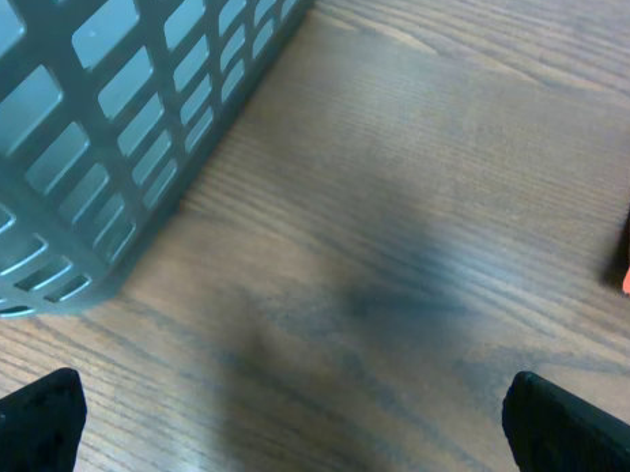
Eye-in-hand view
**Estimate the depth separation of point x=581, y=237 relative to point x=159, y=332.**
4.3 cm.

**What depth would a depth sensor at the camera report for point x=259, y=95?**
28.9 cm.

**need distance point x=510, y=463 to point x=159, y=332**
18.1 cm.

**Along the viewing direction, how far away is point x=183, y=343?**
22.0 cm.

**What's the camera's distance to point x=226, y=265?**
23.9 cm.

